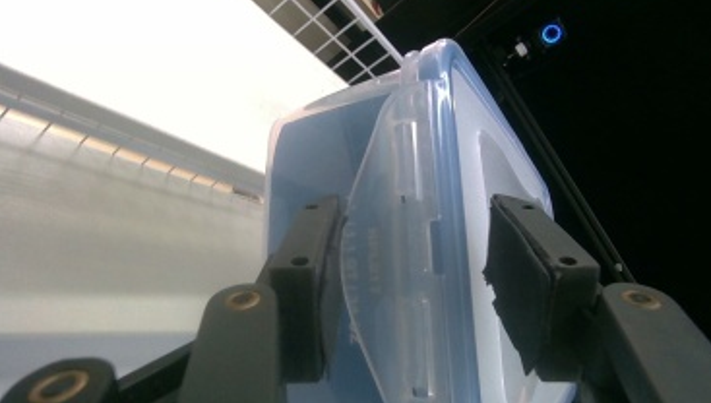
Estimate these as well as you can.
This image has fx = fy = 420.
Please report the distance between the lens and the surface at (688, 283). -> I'd estimate 38.9 inches.
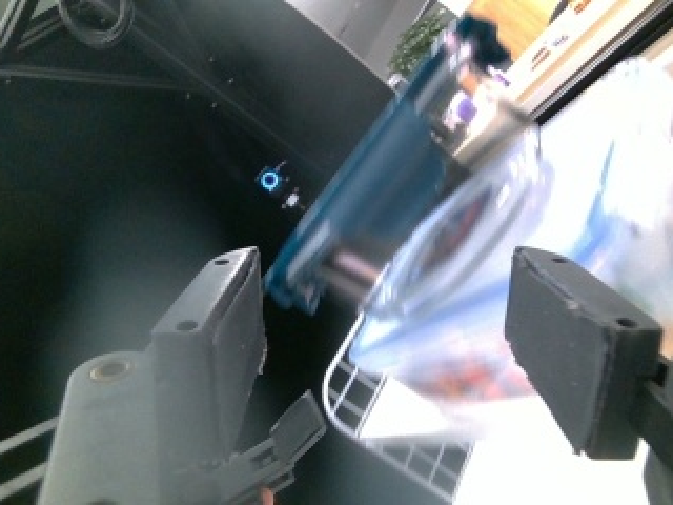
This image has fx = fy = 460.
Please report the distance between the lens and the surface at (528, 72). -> I'd estimate 60.6 inches.
